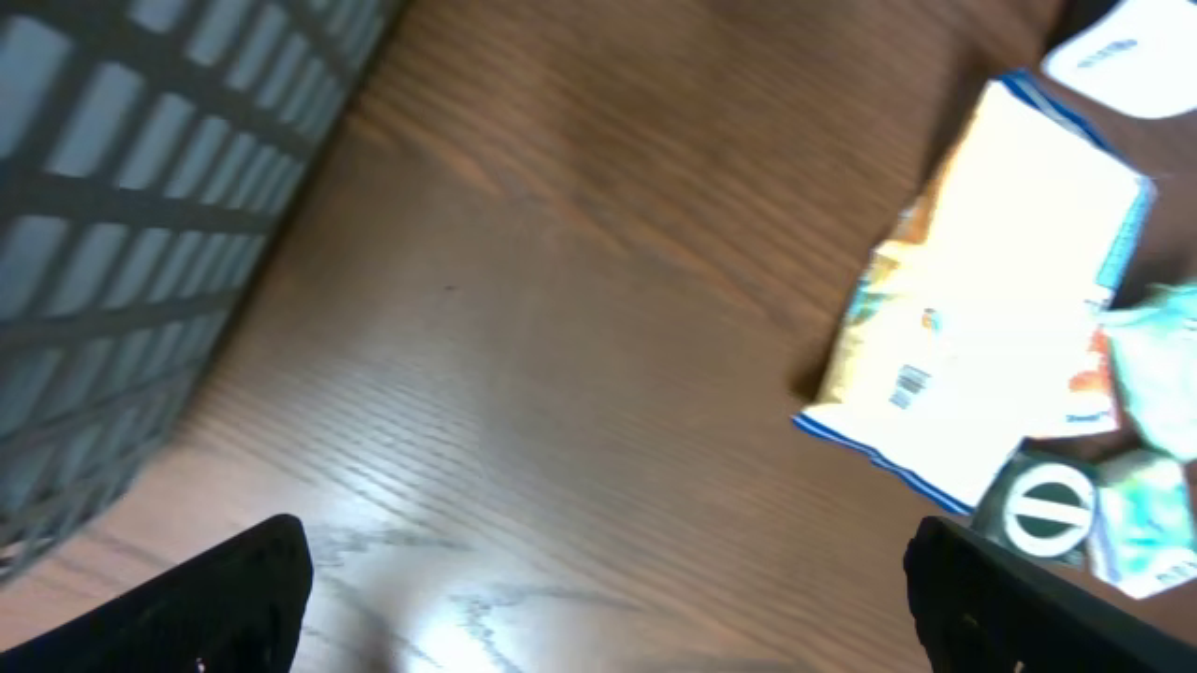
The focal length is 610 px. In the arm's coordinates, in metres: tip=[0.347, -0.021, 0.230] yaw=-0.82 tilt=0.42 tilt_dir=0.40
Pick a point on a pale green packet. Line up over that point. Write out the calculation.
Pale green packet: at (1141, 541)
Where the gripper would land: (535, 373)
Offset right in the picture ≈ 0.353 m
Offset up in the picture ≈ -0.100 m
Picture right, in the arm's axes = (cos(yaw), sin(yaw)) = (cos(-0.82), sin(-0.82)) = (0.682, -0.731)
Picture up, in the arm's axes = (-sin(yaw), cos(yaw)) = (0.731, 0.682)
Move = offset right × picture right + offset up × picture up = 0.353 × (0.682, -0.731) + (-0.100) × (0.731, 0.682) = (0.168, -0.326) m
Goal = tip + move = (0.347, -0.021) + (0.168, -0.326) = (0.515, -0.347) m
Distance to move = √(0.168² + (-0.326)²) = 0.367 m
Lined up to begin with (within 0.02 m)? 0.367 ≥ 0.02, so no
